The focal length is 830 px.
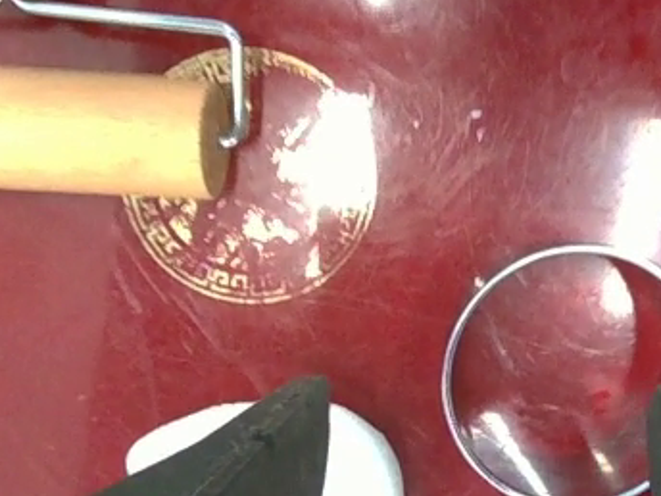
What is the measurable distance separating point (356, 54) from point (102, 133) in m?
0.07

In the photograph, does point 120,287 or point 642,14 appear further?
point 120,287

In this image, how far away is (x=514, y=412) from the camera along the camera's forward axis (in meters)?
0.24

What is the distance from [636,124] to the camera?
229 millimetres

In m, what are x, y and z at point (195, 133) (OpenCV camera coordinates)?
(-0.031, -0.027, 0.212)

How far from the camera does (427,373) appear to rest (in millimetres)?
242

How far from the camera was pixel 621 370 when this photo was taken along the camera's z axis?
0.23 meters

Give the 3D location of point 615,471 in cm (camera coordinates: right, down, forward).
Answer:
(8.1, 6.3, 22.3)

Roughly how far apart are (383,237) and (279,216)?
3.0cm

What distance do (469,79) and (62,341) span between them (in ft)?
0.45

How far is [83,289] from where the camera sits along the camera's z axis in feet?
0.82

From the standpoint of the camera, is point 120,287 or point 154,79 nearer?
point 154,79

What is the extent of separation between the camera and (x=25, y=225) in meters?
0.25

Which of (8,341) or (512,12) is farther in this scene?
(8,341)

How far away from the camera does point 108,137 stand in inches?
8.48

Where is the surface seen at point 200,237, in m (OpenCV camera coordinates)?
(-0.035, -0.003, 0.246)

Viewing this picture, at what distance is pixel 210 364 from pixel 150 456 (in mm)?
31

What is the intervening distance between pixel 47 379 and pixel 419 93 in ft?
0.44

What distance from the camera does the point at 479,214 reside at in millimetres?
236

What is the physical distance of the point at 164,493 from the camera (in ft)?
0.31

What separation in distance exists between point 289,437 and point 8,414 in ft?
0.52
